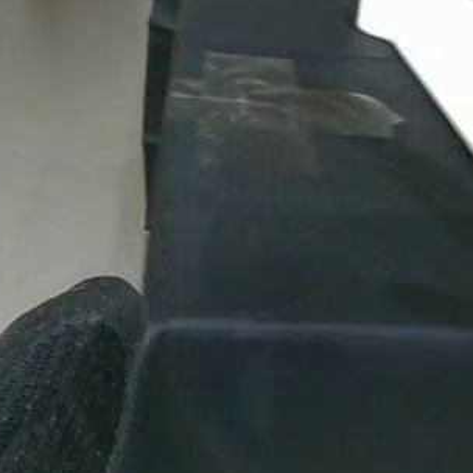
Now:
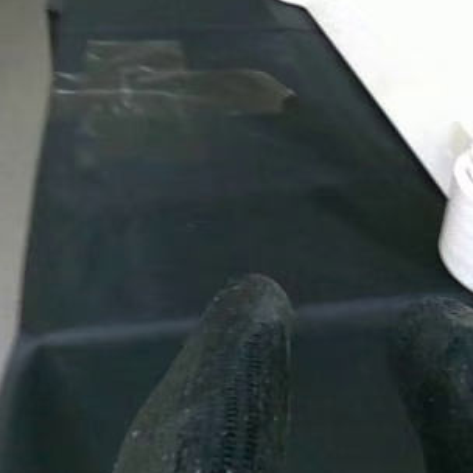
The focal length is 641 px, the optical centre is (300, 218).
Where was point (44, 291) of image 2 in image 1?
[169, 278]
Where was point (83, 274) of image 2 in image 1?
[205, 266]
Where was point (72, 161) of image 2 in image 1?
[192, 160]
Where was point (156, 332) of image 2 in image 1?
[274, 330]
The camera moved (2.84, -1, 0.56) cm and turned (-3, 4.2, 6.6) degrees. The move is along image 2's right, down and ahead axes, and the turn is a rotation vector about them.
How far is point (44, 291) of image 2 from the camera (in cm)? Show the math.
Match in image 1: (169, 278)
Lens distortion: small
Without the rotation = (169, 278) rotated by (3, -4.2, -6.6) degrees = (126, 263)
Parallax in x = 126 − 44 = 82 px
Pixels from centre = 126 − 300 = -174 px
Depth = (focal length × move right − pixels from centre × move ahead) / parallax = (641 × 2.84 − (-174) × 0.56) / 82 = (1820.44 − (-97.44)) / 82 = 1917.88 / 82 = 23.4 cm
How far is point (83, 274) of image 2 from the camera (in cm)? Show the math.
Match in image 1: (205, 266)
Lens distortion: small
Without the rotation = (205, 266) rotated by (3, -4.2, -6.6) degrees = (161, 246)
Parallax in x = 161 − 83 = 78 px
Pixels from centre = 161 − 300 = -139 px
Depth = (focal length × move right − pixels from centre × move ahead) / parallax = (641 × 2.84 − (-139) × 0.56) / 78 = (1820.44 − (-77.84)) / 78 = 1898.28 / 78 = 24.3 cm
